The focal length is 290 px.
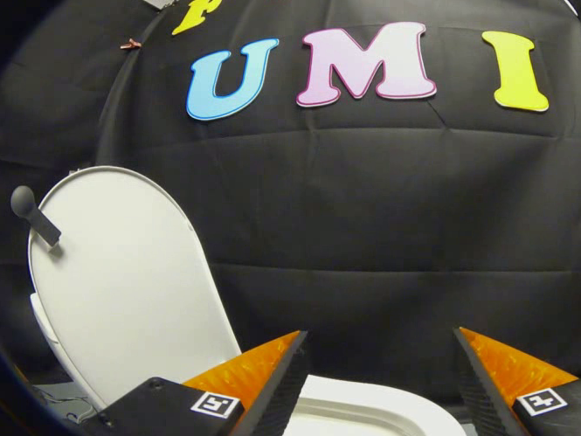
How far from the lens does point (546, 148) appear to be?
48.1 centimetres

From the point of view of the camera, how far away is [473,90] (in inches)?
21.70

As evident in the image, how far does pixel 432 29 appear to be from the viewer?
57.8 cm

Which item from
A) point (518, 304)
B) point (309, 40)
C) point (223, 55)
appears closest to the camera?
point (518, 304)

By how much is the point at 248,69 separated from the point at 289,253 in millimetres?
651

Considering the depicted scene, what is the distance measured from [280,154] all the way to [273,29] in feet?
1.741

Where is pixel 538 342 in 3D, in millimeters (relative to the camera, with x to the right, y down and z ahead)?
(643, 410, 494)

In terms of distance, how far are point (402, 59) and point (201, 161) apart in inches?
25.87

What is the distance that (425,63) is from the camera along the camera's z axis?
0.593 m

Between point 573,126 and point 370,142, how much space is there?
1.869ft

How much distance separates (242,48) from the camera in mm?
809

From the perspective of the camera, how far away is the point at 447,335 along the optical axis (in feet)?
1.951

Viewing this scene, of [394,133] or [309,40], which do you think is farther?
[309,40]

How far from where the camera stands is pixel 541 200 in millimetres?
495

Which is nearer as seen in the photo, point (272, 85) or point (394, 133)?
point (394, 133)

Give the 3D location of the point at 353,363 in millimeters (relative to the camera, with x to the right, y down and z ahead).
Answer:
(144, 464, 689)

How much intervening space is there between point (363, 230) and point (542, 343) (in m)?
0.649

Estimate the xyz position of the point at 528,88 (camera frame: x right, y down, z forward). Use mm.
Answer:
(583, -413, 486)

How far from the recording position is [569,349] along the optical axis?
44.9cm

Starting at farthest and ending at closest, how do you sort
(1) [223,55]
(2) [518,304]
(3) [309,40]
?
(1) [223,55]
(3) [309,40]
(2) [518,304]

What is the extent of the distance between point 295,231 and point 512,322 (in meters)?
0.637

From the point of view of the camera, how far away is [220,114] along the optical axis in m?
0.817

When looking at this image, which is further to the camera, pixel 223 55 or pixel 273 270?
pixel 223 55
